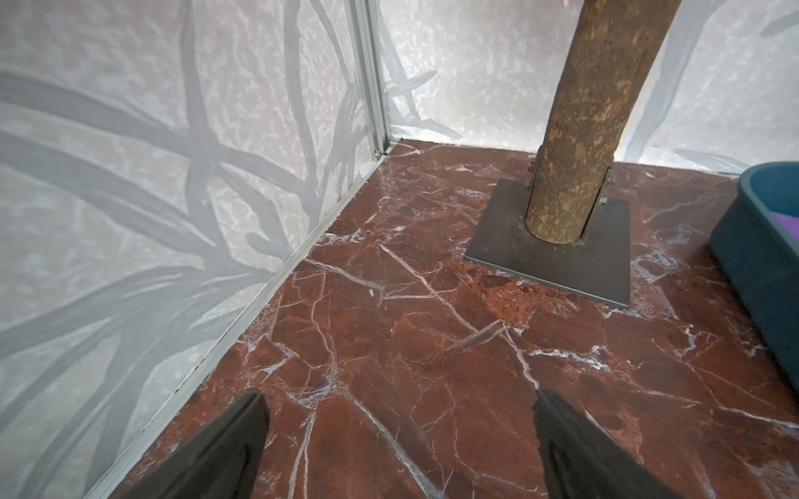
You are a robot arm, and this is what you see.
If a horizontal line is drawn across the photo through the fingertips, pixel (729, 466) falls below it.
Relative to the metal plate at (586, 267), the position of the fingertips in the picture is lower.
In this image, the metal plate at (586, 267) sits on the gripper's right.
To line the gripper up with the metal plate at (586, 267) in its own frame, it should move 179 mm right and 47 mm down.
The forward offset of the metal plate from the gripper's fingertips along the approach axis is 166 mm.
